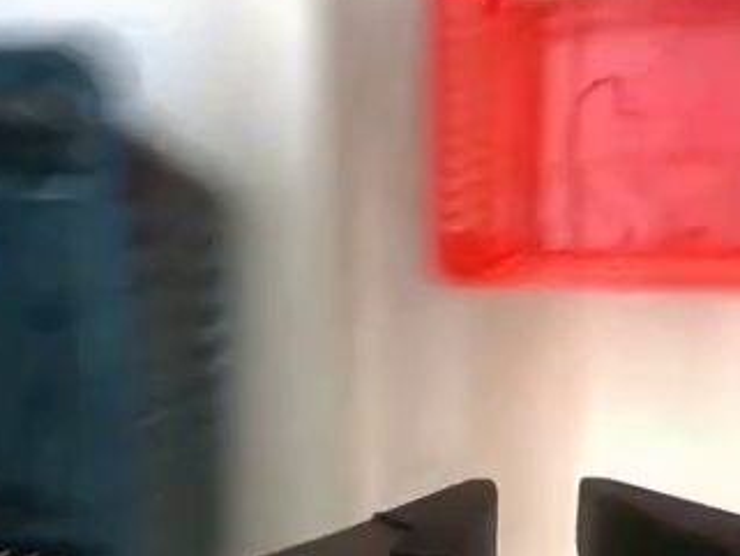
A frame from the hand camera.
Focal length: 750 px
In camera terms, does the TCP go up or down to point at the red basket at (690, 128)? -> up
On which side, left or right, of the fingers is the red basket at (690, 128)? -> right
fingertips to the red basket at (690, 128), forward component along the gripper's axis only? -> 180 millimetres
